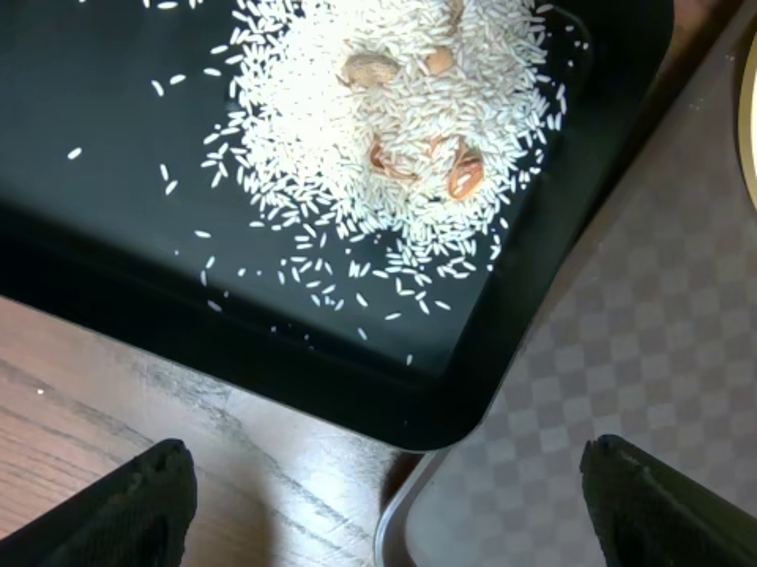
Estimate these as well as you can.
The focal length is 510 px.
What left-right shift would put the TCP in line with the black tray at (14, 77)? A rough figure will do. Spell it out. Left: fourteen centimetres
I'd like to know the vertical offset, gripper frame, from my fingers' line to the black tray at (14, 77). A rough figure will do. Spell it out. Up: six centimetres
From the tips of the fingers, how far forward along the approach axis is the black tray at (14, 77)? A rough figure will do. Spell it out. Fourteen centimetres
